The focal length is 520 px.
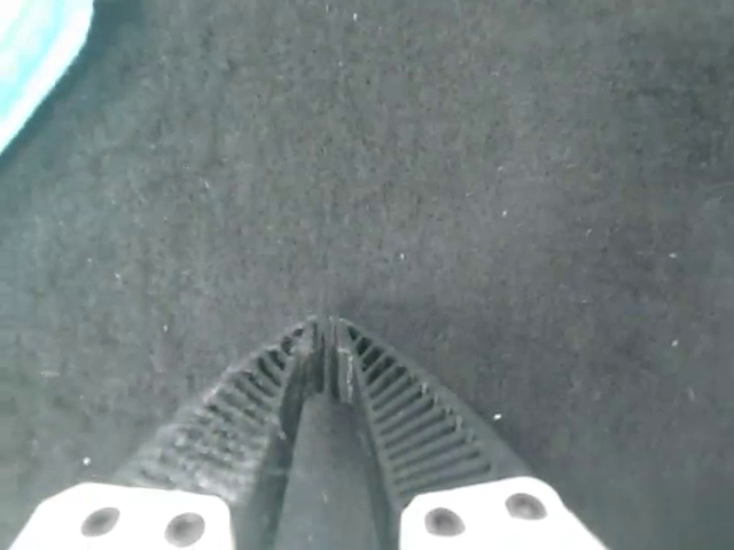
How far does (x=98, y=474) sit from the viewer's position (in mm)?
133

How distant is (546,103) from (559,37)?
1.9cm

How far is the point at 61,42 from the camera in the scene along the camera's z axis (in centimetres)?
14.3

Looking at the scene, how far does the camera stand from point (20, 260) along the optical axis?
0.140 m

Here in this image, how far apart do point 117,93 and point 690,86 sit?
0.156m

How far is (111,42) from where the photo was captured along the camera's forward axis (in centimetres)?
14.4

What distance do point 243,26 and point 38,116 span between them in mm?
61

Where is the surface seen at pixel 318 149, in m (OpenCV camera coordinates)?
(-0.011, -0.032, 0.141)

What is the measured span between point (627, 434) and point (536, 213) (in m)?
0.062

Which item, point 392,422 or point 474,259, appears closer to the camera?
point 392,422

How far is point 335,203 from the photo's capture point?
140 mm

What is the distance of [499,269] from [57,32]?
13.7cm

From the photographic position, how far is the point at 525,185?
139 millimetres

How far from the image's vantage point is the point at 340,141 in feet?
0.462

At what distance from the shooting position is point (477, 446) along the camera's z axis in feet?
0.314

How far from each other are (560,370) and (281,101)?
10.3cm

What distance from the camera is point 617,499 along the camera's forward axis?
133 millimetres

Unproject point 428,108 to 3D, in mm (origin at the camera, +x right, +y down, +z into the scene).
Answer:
(18, -43, 141)

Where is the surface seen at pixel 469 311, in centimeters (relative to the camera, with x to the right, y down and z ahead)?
(2.9, 1.1, 13.7)

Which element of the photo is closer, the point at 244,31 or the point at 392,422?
the point at 392,422

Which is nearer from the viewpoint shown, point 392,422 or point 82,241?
point 392,422
